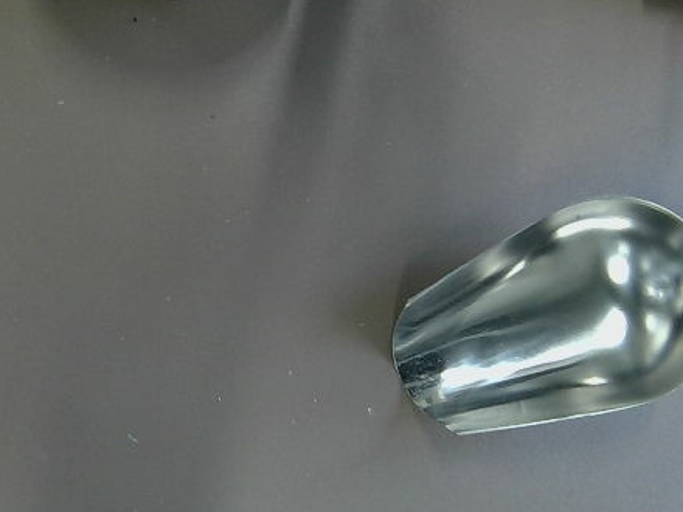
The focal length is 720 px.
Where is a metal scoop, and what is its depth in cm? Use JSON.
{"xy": [559, 321], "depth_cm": 33.9}
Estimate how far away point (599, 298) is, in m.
0.336
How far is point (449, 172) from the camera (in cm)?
37.0
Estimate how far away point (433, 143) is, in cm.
37.1
